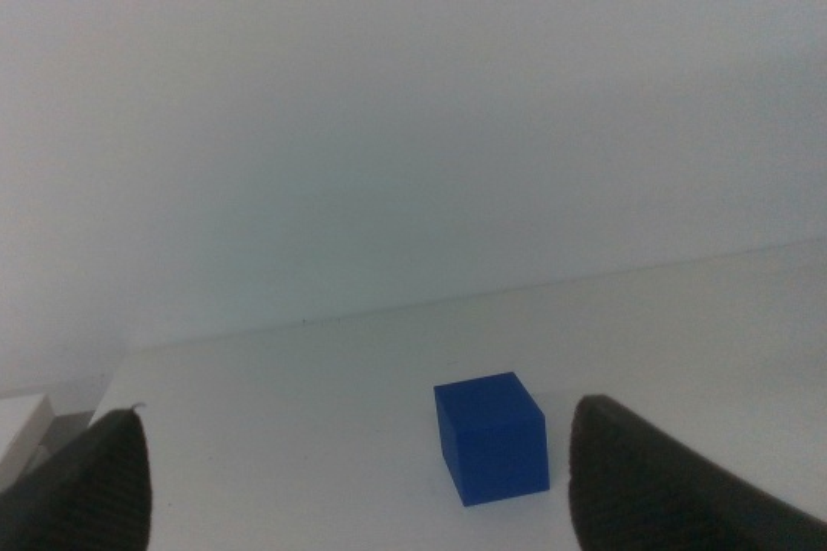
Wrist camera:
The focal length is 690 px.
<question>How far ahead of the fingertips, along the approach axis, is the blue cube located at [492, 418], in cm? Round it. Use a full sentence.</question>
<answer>Measured along the approach axis, the fingertips are short of the blue cube located at [492, 418] by 23 cm.</answer>
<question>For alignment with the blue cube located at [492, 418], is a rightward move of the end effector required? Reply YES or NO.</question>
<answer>YES</answer>
